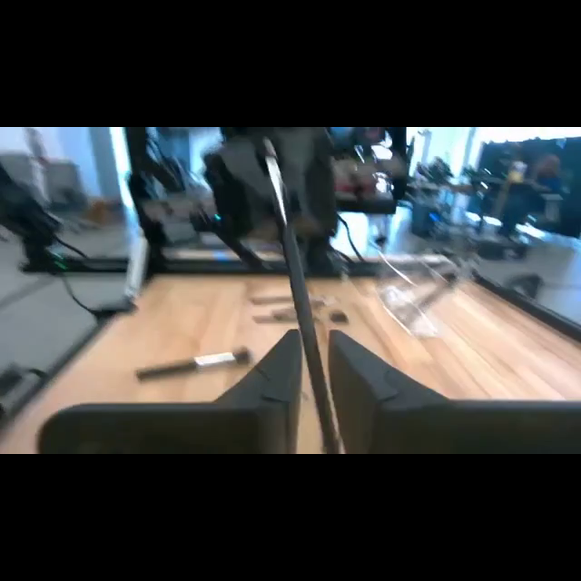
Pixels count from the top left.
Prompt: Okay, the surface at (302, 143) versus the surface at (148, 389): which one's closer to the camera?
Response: The surface at (302, 143), by the look of it.

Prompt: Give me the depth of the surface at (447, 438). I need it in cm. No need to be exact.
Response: It's 4 cm away.

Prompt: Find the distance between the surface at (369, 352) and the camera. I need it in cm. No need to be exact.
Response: It's about 8 cm away.

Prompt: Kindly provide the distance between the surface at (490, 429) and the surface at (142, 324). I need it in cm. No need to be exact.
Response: Best guess: 49 cm.

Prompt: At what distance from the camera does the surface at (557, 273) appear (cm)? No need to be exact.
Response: About 331 cm from the camera.

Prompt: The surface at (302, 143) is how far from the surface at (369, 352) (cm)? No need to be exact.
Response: Around 13 cm, point to point.

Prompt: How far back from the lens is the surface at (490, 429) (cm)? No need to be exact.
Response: 4 cm, roughly.

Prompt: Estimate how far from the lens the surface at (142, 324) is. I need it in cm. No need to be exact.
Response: Around 45 cm.

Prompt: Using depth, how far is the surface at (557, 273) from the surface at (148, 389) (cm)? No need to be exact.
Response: I get 440 cm.

